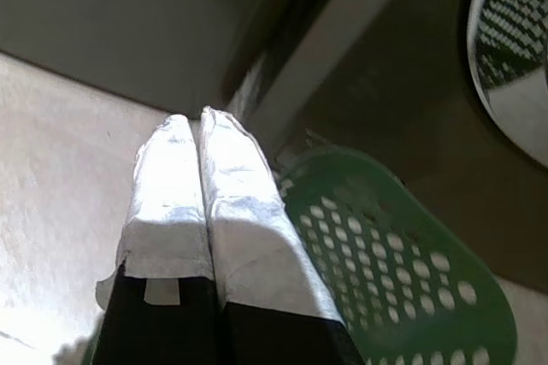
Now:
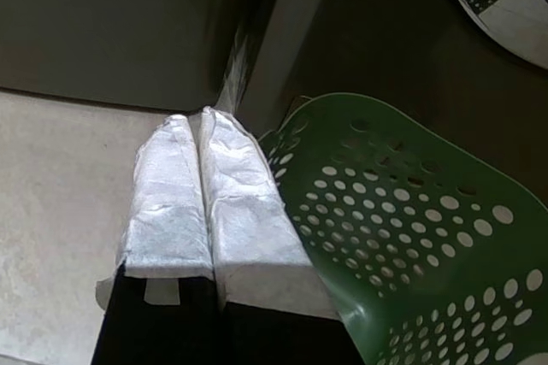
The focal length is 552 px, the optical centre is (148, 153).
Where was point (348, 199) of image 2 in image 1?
[328, 241]
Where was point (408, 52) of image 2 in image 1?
[415, 117]
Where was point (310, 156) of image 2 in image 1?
[305, 193]
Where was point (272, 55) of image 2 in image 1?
[286, 87]
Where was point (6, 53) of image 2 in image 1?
[30, 27]
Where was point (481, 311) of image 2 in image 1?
out of view
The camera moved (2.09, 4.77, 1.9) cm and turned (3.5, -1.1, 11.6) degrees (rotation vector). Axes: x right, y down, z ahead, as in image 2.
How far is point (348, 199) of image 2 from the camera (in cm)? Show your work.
Match in image 1: (328, 241)
Lens distortion: small
With the camera's turn undone = (328, 241) rotated by (-3.5, 1.1, -11.6) degrees = (359, 237)
Parallax in y = 237 − 199 = 38 px
Pixels from centre = 237 − 153 = 84 px
Depth = (focal length × move down − pixels from centre × move ahead) / parallax = (552 × 4.77 − 84 × 1.9) / 38 = (2633.04 − 159.6) / 38 = 2473.44 / 38 = 65.1 cm
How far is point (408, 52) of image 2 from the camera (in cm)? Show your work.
Match in image 1: (415, 117)
Lens distortion: small
With the camera's turn undone = (415, 117) rotated by (-3.5, 1.1, -11.6) degrees = (417, 96)
Parallax in y = 96 − 52 = 44 px
Pixels from centre = 96 − 153 = -57 px
Depth = (focal length × move down − pixels from centre × move ahead) / parallax = (552 × 4.77 − (-57) × 1.9) / 44 = (2633.04 − (-108.3)) / 44 = 2741.34 / 44 = 62.3 cm
